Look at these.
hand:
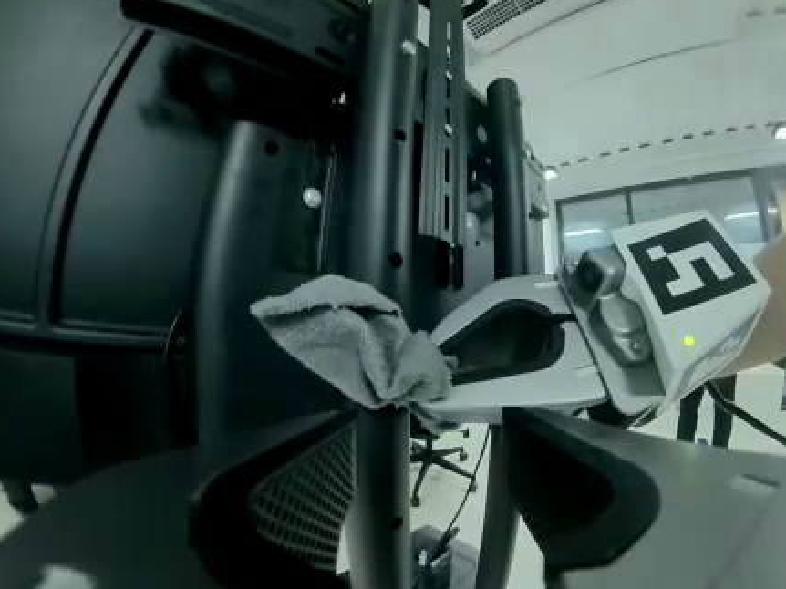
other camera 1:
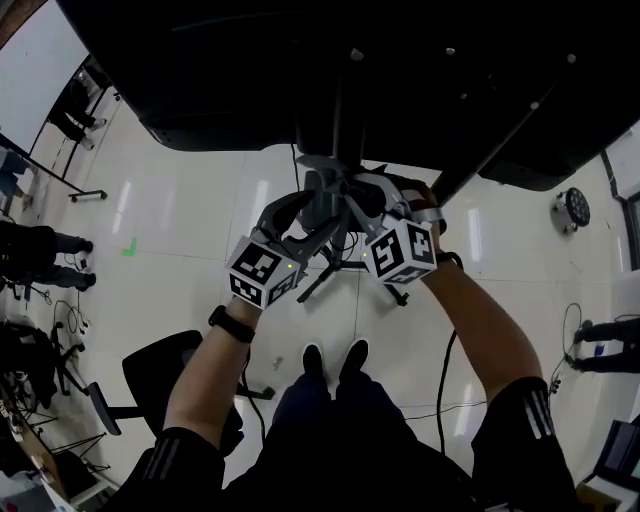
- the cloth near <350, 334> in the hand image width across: 50 millimetres
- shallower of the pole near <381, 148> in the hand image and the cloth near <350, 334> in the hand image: The cloth
